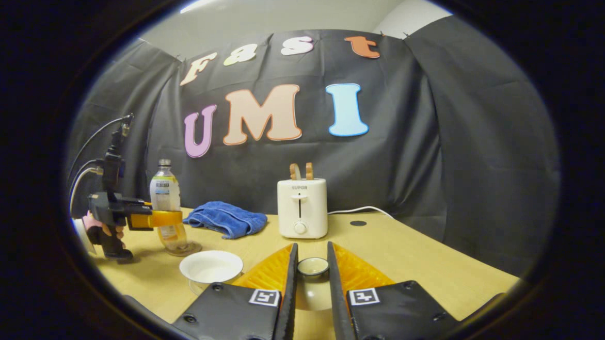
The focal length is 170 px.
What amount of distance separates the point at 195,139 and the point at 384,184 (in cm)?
105.8

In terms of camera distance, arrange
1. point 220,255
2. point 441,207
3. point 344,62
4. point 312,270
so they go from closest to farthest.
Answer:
point 312,270
point 220,255
point 441,207
point 344,62

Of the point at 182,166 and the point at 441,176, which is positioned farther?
the point at 182,166

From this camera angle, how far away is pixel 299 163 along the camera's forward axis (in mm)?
758

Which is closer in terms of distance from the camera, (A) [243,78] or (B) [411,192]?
(B) [411,192]

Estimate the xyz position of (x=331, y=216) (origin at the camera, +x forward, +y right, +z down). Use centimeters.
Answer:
(67.3, 12.4, 22.9)

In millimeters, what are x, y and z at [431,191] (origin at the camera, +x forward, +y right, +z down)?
(598, 607, 106)

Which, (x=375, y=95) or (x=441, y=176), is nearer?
(x=441, y=176)

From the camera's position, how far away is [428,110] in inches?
23.93

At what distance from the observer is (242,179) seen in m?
0.78

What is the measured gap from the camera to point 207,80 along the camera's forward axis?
83.3 cm

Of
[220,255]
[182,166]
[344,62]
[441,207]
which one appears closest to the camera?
[220,255]

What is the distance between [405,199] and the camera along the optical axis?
0.64 meters

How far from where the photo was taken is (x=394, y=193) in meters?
0.66

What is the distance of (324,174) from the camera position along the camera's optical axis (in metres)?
0.73

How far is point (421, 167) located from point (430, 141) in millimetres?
166

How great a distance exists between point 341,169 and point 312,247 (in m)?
0.43

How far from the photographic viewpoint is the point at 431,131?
0.60m

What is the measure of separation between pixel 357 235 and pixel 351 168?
342mm

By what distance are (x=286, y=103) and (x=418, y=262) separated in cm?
84.5

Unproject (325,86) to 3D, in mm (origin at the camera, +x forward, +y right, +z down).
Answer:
(739, 111, -483)

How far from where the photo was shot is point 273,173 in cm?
76.4

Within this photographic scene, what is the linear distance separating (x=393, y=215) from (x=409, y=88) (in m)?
0.75
